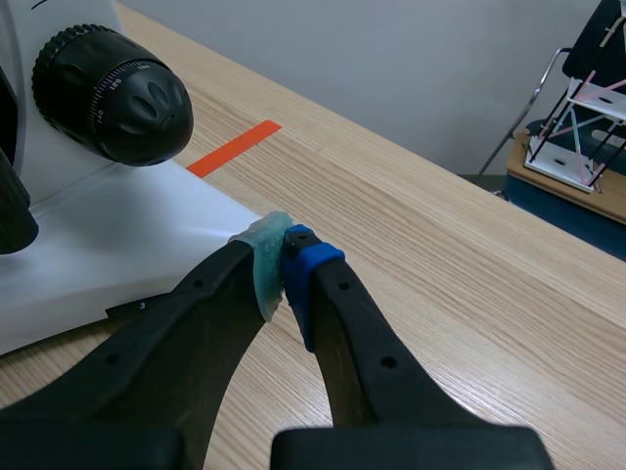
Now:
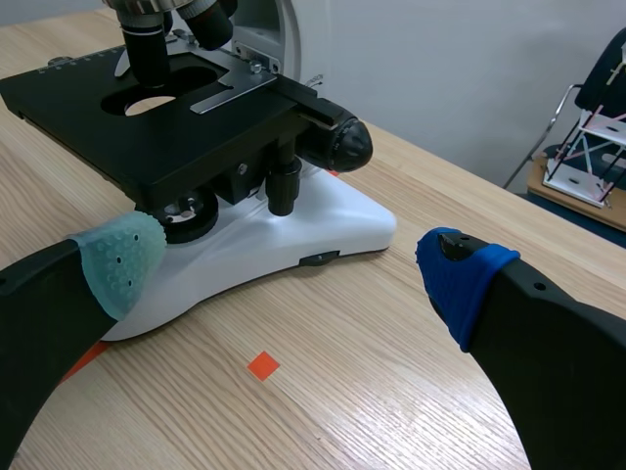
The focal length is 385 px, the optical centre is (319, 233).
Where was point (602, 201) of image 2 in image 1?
[591, 185]
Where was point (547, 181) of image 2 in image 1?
[529, 163]
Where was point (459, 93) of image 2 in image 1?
[431, 61]
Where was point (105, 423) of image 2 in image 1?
out of view
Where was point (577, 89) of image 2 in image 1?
[565, 54]
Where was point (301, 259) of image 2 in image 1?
[109, 311]
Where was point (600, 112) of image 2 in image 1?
[591, 80]
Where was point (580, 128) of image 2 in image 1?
[568, 100]
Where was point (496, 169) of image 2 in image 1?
[474, 149]
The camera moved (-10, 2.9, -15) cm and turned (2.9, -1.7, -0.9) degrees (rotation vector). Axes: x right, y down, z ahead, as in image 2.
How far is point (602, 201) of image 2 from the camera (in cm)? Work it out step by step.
Match in image 1: (591, 185)
Lens distortion: small
With the camera's turn undone = (591, 185) rotated by (-2.9, 1.7, 0.9) degrees = (608, 208)
Parallax in y = 208 - 201 = 7 px, too small to triangulate
Estimated depth ~ 99.0 cm
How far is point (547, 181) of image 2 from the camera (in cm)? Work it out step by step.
Match in image 1: (529, 163)
Lens distortion: small
With the camera's turn undone = (529, 163) rotated by (-2.9, 1.7, 0.9) degrees = (543, 185)
Parallax in x = 543 - 547 = -4 px, too small to triangulate
Estimated depth ~ 102.2 cm
